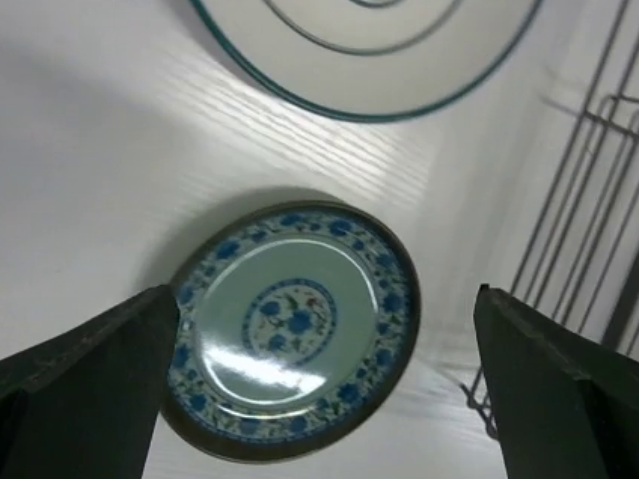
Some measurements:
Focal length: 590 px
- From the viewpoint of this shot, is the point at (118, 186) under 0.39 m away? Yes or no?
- yes
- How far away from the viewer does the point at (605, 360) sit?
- roughly 0.093 m
